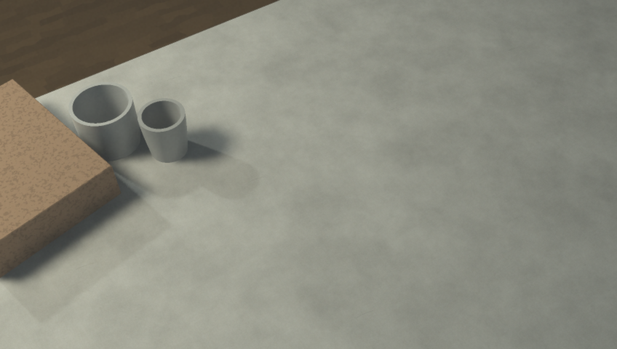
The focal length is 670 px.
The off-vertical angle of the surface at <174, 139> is 4°.
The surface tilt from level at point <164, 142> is 86°.
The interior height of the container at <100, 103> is 5.3cm.
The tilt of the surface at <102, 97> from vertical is 1°.
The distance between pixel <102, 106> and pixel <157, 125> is 6.8cm.
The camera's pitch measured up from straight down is 39°.
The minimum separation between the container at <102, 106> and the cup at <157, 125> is 0.9cm.
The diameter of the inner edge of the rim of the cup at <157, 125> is 4.1cm.
